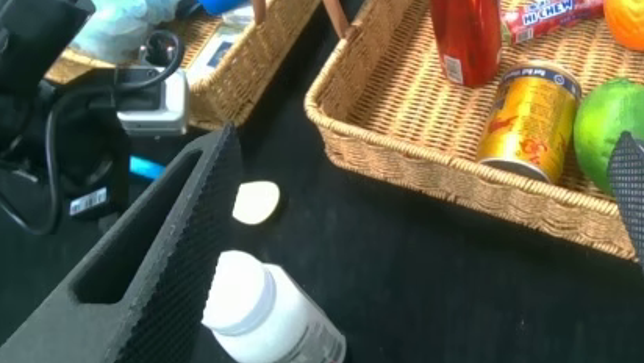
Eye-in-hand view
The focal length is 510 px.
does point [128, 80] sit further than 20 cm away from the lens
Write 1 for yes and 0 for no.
1

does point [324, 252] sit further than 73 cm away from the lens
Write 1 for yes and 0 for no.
0

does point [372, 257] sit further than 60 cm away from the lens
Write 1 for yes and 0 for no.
0

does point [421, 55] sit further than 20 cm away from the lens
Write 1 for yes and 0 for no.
1

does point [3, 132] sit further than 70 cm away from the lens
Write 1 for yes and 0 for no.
0

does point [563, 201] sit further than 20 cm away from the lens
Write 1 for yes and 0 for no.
1

